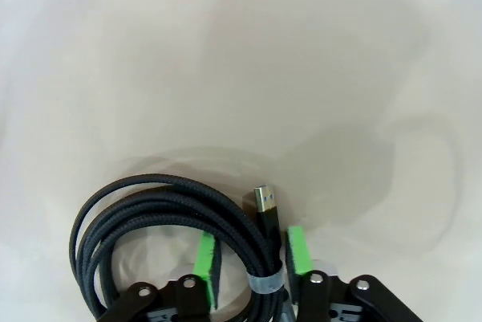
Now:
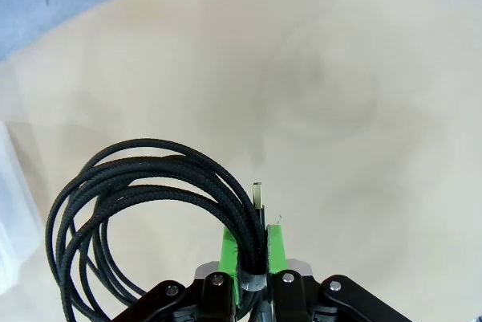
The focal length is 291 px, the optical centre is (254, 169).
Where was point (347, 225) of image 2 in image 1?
hidden
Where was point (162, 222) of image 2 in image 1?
[52, 232]
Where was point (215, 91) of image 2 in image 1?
[150, 3]
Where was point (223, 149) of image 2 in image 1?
[150, 114]
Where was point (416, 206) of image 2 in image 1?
[474, 251]
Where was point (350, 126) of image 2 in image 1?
[404, 100]
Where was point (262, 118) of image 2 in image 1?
[235, 58]
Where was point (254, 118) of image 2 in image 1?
[218, 57]
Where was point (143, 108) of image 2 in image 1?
[35, 35]
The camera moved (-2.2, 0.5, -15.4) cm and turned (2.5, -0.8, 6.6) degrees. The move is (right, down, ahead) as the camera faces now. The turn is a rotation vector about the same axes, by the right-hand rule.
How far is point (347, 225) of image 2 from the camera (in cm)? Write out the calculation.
In image 1: hidden, so can't triangulate
Depth ≈ 32.0 cm
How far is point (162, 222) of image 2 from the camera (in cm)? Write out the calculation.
In image 1: (52, 232)
Lens distortion: too large to triangulate
Depth ≈ 30.8 cm
